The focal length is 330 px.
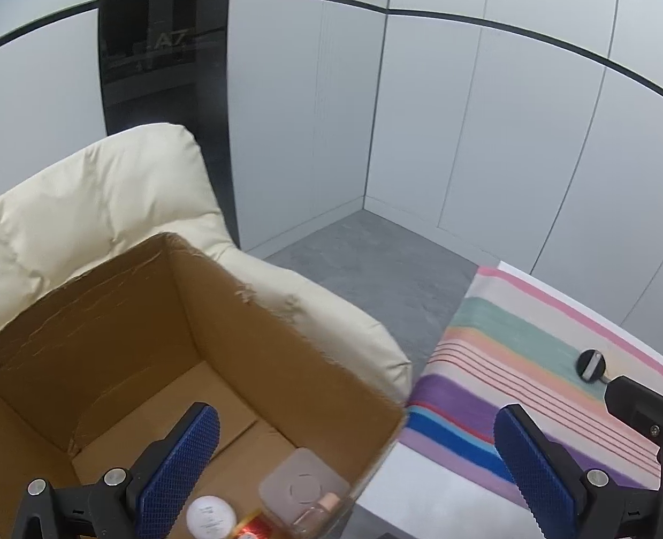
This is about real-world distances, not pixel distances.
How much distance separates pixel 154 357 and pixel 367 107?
52.80 inches

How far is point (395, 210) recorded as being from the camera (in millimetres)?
1574

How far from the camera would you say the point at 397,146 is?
4.603 ft

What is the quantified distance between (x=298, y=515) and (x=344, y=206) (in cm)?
144.0

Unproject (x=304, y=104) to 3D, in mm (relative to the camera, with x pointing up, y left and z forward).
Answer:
(607, 107, 1096)

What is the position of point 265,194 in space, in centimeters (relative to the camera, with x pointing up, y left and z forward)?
(28.2, 24.5, 117.8)

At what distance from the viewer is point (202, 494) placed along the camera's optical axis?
0.286 meters

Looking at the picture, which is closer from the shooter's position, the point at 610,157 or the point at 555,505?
the point at 555,505

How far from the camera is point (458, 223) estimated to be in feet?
4.453

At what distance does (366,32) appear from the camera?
1.088 metres

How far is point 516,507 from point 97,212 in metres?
0.674

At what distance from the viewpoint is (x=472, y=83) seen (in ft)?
3.371

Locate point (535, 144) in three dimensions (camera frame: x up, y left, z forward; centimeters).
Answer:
(48.5, -72.4, 96.6)

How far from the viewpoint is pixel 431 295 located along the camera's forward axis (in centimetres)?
120.1

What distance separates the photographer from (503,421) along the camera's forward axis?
3.50 inches

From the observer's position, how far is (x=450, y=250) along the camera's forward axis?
144.8 cm

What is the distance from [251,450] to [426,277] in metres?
1.076

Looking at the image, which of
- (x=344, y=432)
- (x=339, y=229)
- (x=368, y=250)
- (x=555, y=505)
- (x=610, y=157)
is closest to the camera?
(x=555, y=505)

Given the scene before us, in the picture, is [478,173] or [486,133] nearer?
[486,133]

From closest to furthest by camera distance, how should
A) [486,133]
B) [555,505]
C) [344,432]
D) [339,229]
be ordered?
[555,505], [344,432], [486,133], [339,229]

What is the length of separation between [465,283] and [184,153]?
1155 millimetres

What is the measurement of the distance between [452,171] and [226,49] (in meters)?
0.978

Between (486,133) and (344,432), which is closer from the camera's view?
(344,432)
